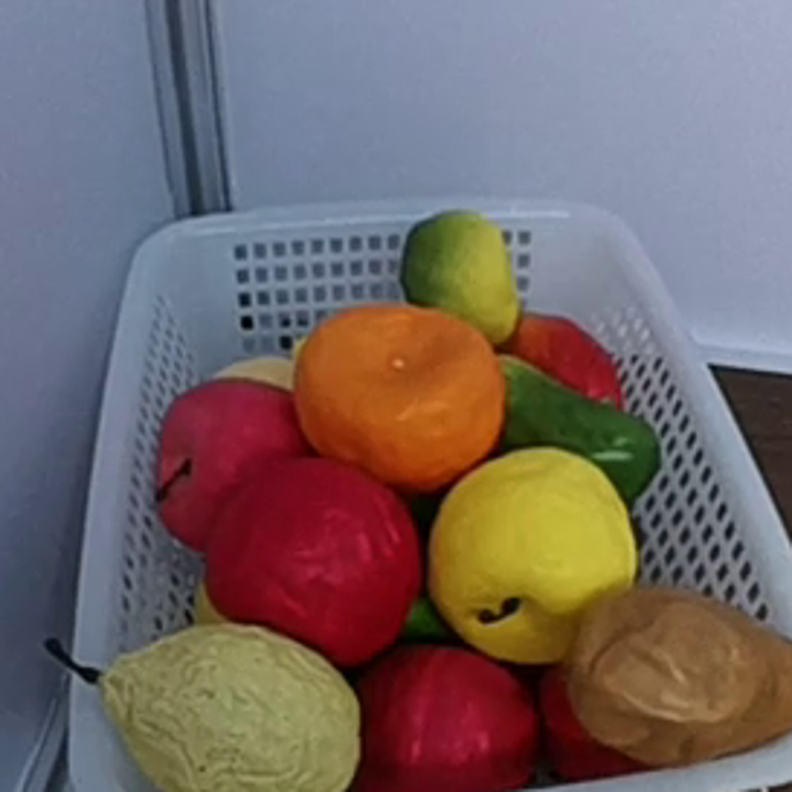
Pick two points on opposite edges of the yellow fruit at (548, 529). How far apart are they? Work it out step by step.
Real size ≈ 7.7 cm
Edges: (452, 630), (603, 472)
Size in the image = √((603 − 452)² + (630 − 472)²) = 219 px
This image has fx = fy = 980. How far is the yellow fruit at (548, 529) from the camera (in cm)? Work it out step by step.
Depth = focal length × real size ÷ size in the image = 980 × 7.7 ÷ 219 = 34.5 cm
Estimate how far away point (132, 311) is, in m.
0.452
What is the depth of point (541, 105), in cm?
52.6
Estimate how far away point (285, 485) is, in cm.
33.4
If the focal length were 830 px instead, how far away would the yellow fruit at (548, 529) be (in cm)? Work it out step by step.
Depth = focal length × real size ÷ size in the image = 830 × 7.7 ÷ 219 = 29.2 cm
